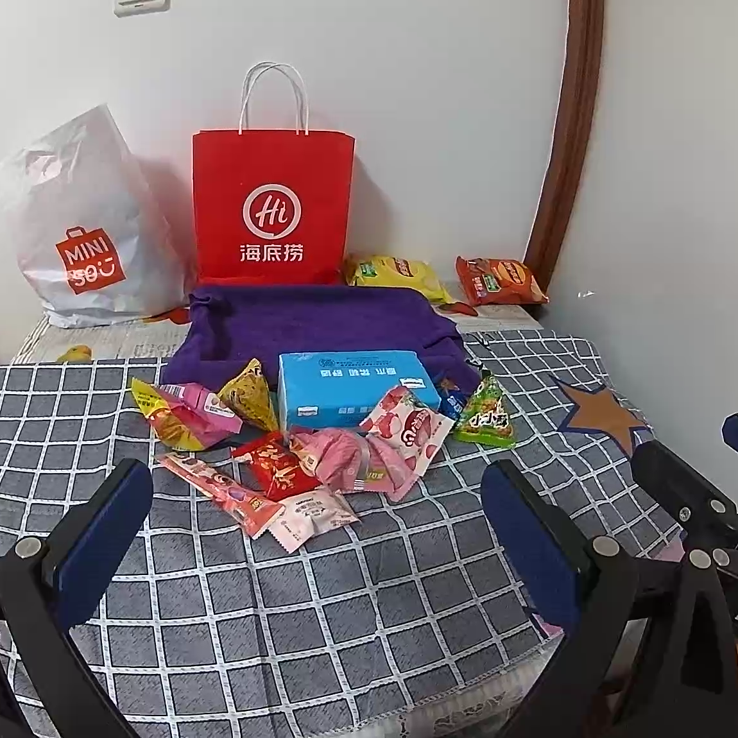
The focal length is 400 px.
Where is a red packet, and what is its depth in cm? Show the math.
Pixel: (273, 464)
Opposite edges: (258, 482), (293, 453)
Apparent size = sqrt((293 - 258)^2 + (482 - 453)^2) = 45 px
Physical size ≈ 4.1 cm
Distance = focal length * physical size / apparent size = 400 * 4.1 / 45 = 36.4 cm
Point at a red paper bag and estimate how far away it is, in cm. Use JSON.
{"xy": [269, 192], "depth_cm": 53.0}
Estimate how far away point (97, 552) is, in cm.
7.0
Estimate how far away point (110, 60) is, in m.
0.426
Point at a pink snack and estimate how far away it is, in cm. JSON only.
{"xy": [248, 507], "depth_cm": 30.1}
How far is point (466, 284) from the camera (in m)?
0.717
